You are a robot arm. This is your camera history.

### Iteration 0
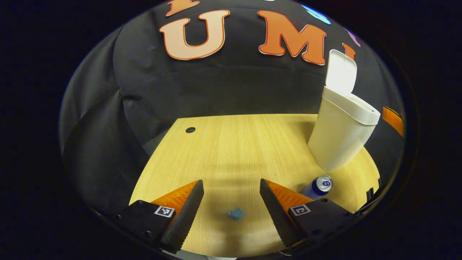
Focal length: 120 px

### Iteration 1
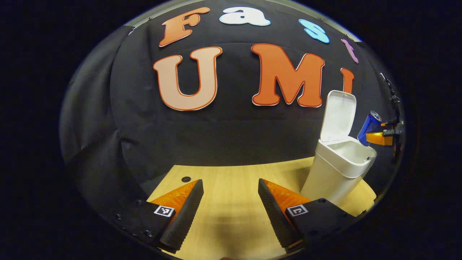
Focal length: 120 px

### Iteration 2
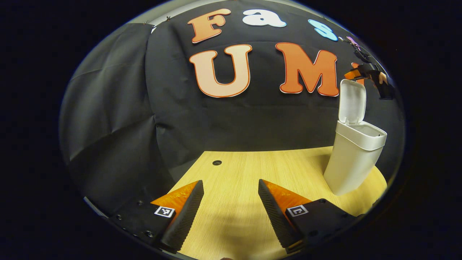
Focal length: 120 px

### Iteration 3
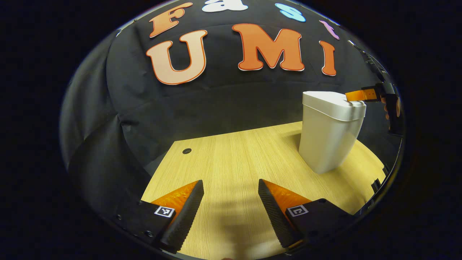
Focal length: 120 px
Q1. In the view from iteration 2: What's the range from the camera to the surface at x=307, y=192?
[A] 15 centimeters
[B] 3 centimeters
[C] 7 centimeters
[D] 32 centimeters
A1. [D] 32 centimeters

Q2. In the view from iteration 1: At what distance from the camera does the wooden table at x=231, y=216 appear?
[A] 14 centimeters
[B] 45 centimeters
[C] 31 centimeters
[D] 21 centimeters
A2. [C] 31 centimeters

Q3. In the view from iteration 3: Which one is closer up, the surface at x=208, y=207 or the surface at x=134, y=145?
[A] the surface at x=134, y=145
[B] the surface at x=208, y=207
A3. [B] the surface at x=208, y=207

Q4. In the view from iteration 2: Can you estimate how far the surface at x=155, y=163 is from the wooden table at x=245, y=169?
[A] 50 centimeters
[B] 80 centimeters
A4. [A] 50 centimeters

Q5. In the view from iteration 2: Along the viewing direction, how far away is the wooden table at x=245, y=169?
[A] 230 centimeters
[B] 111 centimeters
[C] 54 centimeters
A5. [C] 54 centimeters

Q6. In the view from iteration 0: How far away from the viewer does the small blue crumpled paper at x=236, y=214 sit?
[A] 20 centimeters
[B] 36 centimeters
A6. [A] 20 centimeters

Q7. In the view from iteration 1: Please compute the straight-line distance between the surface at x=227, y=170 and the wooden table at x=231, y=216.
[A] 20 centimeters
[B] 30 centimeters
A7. [B] 30 centimeters

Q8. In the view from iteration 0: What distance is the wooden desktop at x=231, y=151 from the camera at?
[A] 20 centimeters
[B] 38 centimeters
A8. [B] 38 centimeters

